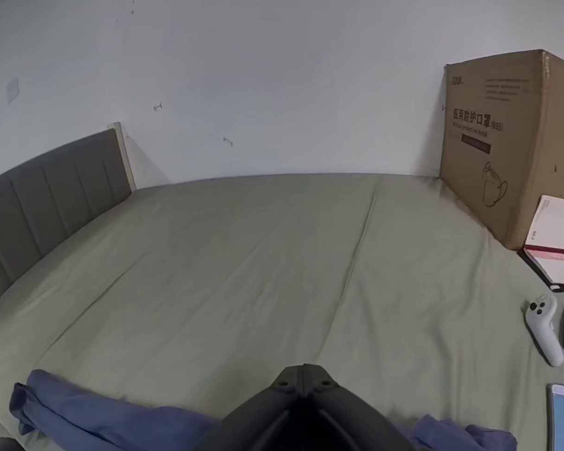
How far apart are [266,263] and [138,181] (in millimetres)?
1127

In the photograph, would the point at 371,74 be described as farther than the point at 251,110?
No

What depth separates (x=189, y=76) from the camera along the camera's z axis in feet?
3.364

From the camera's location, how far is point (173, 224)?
2.519 ft

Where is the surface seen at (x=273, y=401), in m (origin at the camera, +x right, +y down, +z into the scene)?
(-0.004, 0.058, 0.074)

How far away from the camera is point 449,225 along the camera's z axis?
611 mm

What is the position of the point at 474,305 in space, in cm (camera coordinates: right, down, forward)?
(32.5, 12.6, 35.2)

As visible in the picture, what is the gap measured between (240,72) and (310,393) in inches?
46.02

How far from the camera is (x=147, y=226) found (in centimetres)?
78.4

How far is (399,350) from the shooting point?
0.996 ft

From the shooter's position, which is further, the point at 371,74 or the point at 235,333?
the point at 371,74

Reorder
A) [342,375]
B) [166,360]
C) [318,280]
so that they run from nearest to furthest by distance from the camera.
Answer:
[342,375]
[166,360]
[318,280]

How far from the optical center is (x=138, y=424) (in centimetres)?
22.4

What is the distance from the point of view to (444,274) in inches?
17.21

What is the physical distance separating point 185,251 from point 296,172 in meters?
0.685

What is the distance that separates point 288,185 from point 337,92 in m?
0.431

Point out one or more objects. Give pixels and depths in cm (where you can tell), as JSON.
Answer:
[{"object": "bed", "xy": [241, 280], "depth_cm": 48.3}, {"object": "blue short-sleeved shirt", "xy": [107, 421], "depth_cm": 22.0}, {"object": "white wall", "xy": [288, 25]}, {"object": "large cardboard box", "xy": [529, 145]}]

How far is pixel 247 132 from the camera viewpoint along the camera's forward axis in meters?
1.108
